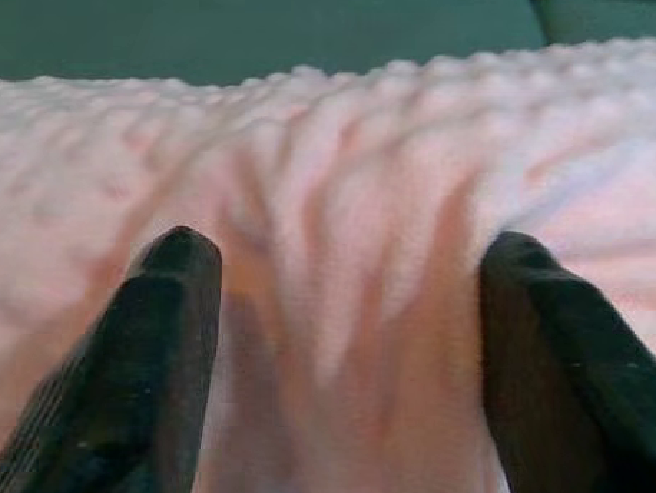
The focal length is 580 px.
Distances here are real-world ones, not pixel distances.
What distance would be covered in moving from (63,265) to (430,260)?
82mm

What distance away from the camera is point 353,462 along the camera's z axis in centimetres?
9.5

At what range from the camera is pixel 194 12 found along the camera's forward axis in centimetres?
42.3

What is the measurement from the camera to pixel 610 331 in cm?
7.1

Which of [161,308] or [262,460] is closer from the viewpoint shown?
[161,308]

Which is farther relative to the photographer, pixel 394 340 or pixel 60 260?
pixel 60 260

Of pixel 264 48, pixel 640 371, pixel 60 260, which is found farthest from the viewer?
pixel 264 48

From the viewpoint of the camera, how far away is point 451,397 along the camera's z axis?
0.294 feet

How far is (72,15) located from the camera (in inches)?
16.52

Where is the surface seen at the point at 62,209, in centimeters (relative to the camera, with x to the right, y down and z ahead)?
(-6.6, -0.9, 14.1)

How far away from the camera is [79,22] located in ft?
1.36

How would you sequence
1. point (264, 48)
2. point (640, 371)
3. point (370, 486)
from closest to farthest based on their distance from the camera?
point (640, 371)
point (370, 486)
point (264, 48)

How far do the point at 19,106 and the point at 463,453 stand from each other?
0.18 meters

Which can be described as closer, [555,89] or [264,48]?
[555,89]

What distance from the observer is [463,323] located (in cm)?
9.2

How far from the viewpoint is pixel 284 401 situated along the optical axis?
0.10m

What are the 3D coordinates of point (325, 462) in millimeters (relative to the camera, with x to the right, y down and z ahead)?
(0, 35, 97)

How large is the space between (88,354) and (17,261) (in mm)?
78

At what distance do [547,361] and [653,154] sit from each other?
0.256 ft

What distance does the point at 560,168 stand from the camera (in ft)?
0.38

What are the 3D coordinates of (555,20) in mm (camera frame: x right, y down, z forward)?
(175, -175, 453)

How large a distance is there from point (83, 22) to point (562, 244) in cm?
41.4
